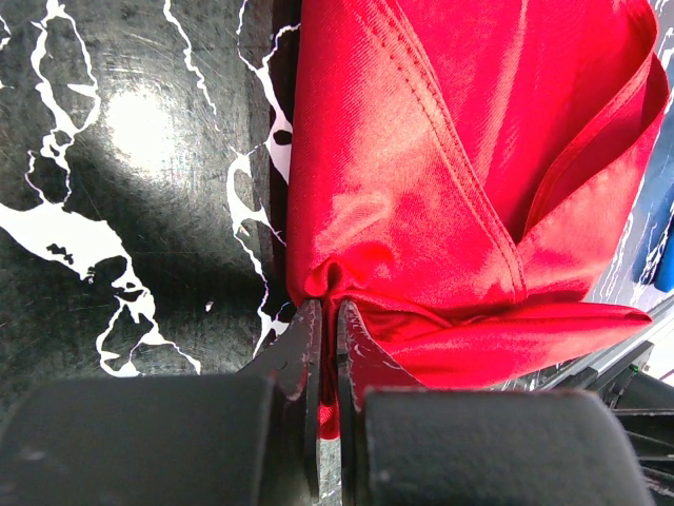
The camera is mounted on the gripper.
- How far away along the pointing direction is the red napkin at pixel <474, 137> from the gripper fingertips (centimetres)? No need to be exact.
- 7 cm
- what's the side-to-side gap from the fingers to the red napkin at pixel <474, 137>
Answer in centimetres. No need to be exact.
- right 6 cm
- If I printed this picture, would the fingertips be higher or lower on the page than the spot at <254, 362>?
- higher
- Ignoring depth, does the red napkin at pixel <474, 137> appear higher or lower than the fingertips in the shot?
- higher
